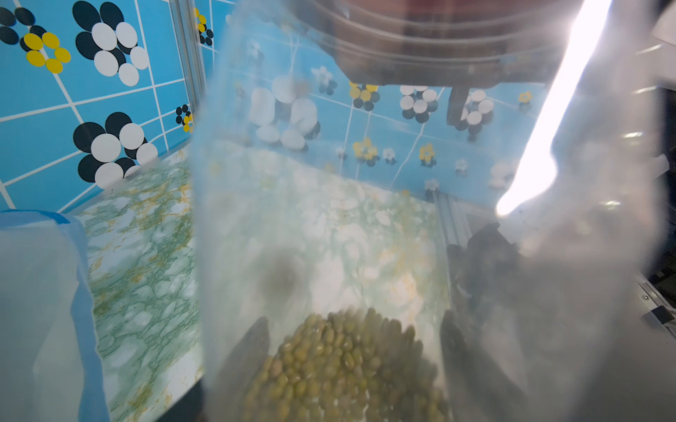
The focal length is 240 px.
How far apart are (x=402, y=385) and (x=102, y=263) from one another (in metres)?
0.501

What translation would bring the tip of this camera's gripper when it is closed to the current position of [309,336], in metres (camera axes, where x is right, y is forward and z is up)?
(-0.018, 0.009, -0.007)

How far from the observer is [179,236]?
1.428 feet

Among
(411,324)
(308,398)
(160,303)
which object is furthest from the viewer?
(160,303)

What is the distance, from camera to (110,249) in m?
0.390

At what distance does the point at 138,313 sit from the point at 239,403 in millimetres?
388

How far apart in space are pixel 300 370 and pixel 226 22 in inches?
29.75

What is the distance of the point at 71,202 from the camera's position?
0.449 meters

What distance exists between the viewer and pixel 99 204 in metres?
0.445

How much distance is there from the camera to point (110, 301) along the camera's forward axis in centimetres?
33.6

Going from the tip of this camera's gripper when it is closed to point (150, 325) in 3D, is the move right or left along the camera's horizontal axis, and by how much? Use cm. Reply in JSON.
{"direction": "left", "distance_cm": 27.4}

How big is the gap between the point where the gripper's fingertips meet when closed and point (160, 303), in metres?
0.389

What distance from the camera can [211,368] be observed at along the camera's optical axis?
0.102 m

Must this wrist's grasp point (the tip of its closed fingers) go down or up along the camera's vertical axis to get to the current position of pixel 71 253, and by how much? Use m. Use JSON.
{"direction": "up", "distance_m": 0.020}

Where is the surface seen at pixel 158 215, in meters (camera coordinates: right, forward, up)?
(-0.371, 0.457, -0.031)

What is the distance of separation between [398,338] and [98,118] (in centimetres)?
64.5

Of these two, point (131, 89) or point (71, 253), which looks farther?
point (131, 89)

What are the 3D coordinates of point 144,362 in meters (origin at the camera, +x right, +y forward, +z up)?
(-0.258, 0.297, -0.194)

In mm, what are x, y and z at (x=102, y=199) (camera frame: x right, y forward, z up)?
(-478, 456, -2)

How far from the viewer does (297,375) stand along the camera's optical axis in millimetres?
75

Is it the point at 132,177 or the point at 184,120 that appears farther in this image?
the point at 184,120

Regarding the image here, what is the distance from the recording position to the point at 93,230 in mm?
406

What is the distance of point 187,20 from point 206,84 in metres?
0.140

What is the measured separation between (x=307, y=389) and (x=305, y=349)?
0.019 meters

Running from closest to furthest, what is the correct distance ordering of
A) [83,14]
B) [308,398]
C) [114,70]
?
1. [308,398]
2. [83,14]
3. [114,70]

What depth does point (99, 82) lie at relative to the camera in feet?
1.462

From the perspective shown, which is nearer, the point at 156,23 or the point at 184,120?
the point at 156,23
